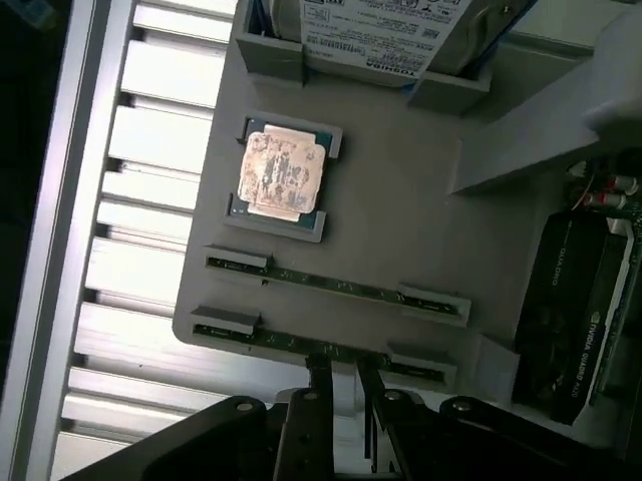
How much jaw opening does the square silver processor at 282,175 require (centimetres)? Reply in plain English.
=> From the image, the width of the square silver processor at 282,175 is estimated at 4.3 centimetres.
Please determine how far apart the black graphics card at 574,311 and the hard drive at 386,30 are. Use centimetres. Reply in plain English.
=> The black graphics card at 574,311 and the hard drive at 386,30 are 14.3 centimetres apart.
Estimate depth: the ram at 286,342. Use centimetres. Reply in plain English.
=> In this image, the depth of the ram at 286,342 is roughly 21.8 centimetres.
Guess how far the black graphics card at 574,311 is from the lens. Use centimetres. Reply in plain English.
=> The depth of the black graphics card at 574,311 is 16.7 centimetres.
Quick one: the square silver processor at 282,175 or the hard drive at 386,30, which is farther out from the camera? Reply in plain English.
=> Between the hard drive at 386,30 and the square silver processor at 282,175, the one lying at greater depth is the square silver processor.
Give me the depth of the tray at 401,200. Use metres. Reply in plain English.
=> From the lens, the tray at 401,200 is about 0.227 metres away.
